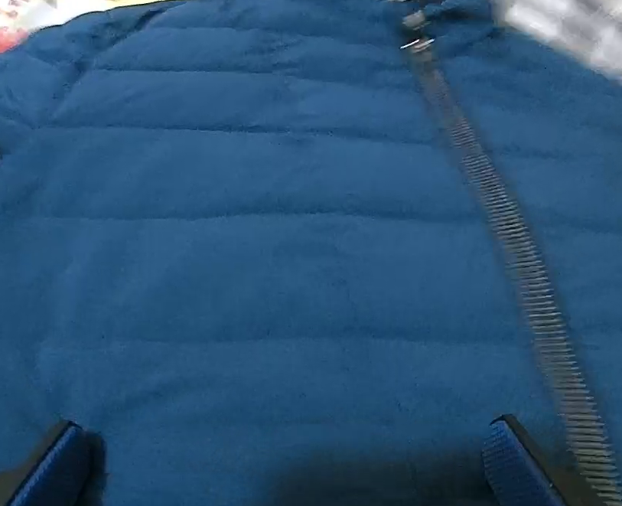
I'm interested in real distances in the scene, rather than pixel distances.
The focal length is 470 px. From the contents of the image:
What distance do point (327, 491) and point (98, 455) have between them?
0.059 m

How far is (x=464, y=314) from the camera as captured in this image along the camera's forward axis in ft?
0.492

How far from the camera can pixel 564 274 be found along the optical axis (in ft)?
0.555

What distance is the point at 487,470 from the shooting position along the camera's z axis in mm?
107

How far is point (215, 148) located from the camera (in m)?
0.190

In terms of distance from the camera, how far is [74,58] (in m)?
0.231

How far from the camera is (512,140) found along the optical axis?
0.758 ft

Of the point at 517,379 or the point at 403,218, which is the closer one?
the point at 517,379

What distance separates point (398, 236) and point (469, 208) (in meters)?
0.040

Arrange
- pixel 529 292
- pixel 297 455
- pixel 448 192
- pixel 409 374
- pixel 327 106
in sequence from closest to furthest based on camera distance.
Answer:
pixel 297 455, pixel 409 374, pixel 529 292, pixel 448 192, pixel 327 106

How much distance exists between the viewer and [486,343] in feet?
0.469

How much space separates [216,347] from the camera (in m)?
0.129

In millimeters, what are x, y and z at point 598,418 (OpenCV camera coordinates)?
(95, 51, 127)

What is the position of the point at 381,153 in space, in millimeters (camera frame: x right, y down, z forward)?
(31, -44, 205)

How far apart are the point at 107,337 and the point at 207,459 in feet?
0.153

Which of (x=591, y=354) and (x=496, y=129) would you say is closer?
(x=591, y=354)
